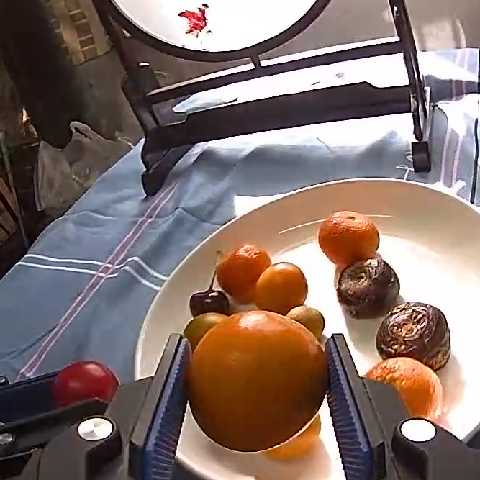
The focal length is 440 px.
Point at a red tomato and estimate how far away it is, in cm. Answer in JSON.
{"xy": [77, 382], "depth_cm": 17.8}
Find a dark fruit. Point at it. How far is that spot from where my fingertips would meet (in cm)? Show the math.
Where the fingertips would meet: pixel (262, 357), depth ≈ 12.9 cm
Dark fruit: pixel (365, 285), depth ≈ 28.0 cm
Ahead = object depth - fingertip depth = 28.0 - 12.9 = 15.1 cm
Right of the fingertips ≈ 6.8 cm
Down from the fingertips ≈ -0.4 cm
Distance = √(ahead² + right² + down²) = √(15.1² + 6.8² + (-0.4)²) = 16.6 cm
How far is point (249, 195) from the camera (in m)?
0.48
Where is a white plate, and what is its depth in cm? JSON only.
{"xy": [453, 259], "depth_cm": 28.6}
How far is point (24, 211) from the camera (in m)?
1.75
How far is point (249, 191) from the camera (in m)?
0.48
